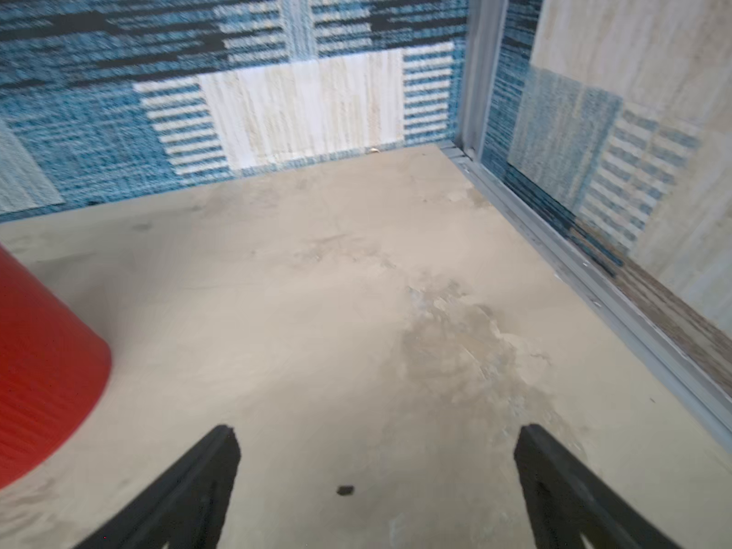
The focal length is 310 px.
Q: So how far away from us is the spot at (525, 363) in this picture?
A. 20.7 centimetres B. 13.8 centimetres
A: A
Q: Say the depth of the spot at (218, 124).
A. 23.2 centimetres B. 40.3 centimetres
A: B
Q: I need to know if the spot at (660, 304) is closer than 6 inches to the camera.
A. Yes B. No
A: B
